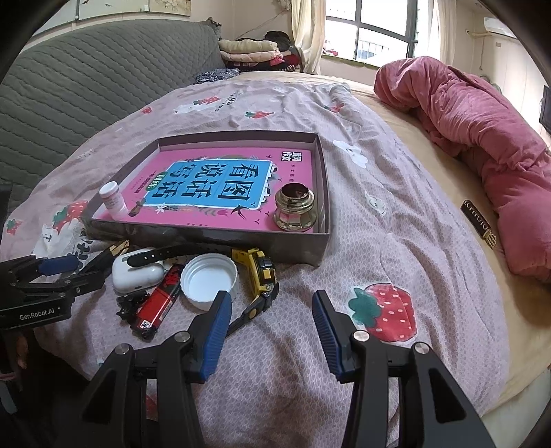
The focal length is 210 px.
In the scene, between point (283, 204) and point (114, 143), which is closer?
point (283, 204)

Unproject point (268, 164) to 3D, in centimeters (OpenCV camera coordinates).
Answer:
(-0.7, -10.9, 29.1)

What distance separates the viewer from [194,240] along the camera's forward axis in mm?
180

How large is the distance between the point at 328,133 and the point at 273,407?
451 millimetres

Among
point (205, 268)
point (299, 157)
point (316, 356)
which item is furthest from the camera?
point (299, 157)

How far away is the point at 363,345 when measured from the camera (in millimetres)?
69

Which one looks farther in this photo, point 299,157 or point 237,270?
point 299,157

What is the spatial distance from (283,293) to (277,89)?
756 mm

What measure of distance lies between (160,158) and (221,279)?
0.287 meters

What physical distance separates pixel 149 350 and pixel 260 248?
0.124 m

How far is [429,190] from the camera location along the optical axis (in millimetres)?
272

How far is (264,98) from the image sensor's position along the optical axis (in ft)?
1.851

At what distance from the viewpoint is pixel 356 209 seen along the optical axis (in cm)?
22.5

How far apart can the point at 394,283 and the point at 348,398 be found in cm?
10.6

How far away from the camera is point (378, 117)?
0.541 meters

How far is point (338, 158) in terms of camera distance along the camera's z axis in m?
0.302

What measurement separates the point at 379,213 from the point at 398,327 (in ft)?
0.472

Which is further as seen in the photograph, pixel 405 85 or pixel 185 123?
pixel 405 85

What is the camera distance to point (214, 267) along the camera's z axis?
18.2cm

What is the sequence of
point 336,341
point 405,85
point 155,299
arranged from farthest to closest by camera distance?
point 405,85, point 155,299, point 336,341

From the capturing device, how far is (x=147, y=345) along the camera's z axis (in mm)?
135

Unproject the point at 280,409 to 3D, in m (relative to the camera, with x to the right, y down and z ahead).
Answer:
(0.005, 0.114, 0.110)

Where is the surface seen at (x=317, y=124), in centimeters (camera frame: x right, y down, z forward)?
(9.8, -26.0, 41.4)
